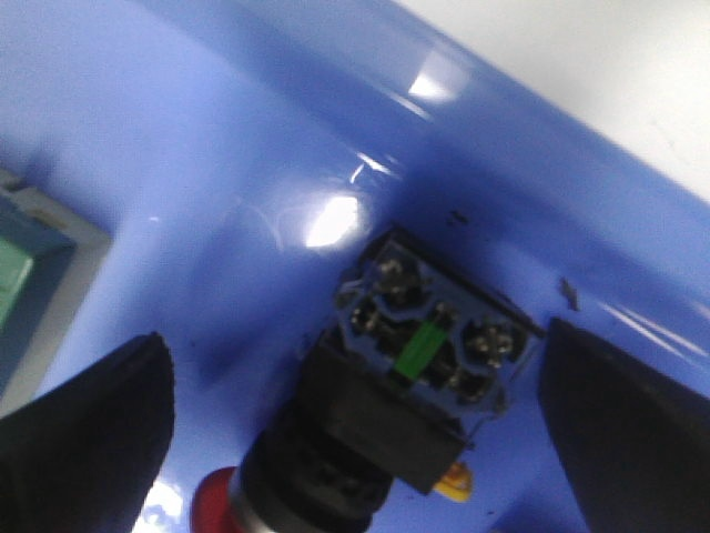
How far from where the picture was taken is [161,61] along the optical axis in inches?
5.06

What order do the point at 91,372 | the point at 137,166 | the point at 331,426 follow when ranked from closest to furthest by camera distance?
the point at 91,372 → the point at 331,426 → the point at 137,166

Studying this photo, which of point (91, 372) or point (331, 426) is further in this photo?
point (331, 426)

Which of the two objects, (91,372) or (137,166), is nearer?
(91,372)

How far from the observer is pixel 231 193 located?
131 millimetres

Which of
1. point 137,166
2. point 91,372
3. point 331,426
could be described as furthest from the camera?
point 137,166

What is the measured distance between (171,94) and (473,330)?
88 mm

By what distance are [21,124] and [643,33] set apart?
14.7 centimetres

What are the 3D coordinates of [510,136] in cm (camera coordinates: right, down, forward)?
(2.8, -1.9, 9.7)

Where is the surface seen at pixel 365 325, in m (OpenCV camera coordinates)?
(0.002, 0.016, 0.103)

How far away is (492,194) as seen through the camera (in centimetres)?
11.1

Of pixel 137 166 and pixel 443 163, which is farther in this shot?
pixel 137 166

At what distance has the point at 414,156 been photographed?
11.4 centimetres

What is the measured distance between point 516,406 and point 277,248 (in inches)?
2.74

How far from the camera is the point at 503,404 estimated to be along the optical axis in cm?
10.2

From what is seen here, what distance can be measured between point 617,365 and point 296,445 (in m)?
0.061

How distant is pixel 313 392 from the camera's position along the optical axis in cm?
10.8

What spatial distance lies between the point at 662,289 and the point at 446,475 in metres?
0.056

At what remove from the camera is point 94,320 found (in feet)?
0.460

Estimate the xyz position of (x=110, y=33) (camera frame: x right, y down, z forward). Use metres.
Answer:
(-0.058, -0.049, 0.129)

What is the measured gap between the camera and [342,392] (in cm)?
10.6

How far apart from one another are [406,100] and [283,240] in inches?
1.91

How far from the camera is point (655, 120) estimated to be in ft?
0.408
